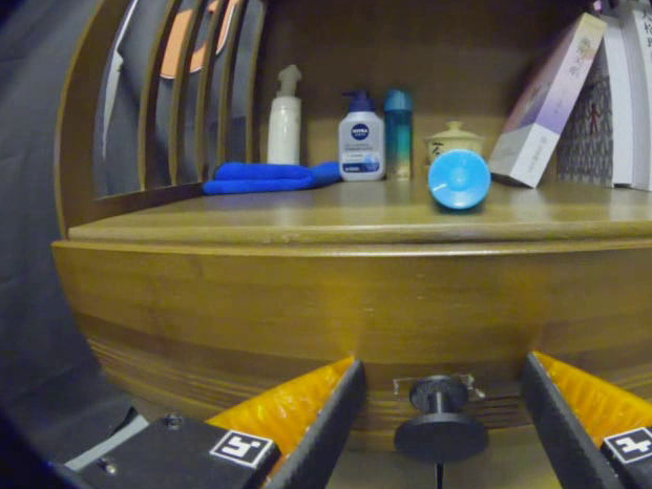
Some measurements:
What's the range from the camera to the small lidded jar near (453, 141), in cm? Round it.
Approximately 35 cm
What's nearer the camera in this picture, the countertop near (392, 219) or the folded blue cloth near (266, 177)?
The countertop
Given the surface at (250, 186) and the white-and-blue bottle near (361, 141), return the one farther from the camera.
The white-and-blue bottle near (361, 141)
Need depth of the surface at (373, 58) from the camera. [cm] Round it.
Approximately 42 cm
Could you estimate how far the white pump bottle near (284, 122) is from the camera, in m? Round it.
Approximately 0.44 m
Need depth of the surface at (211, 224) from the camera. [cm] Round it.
Approximately 17 cm
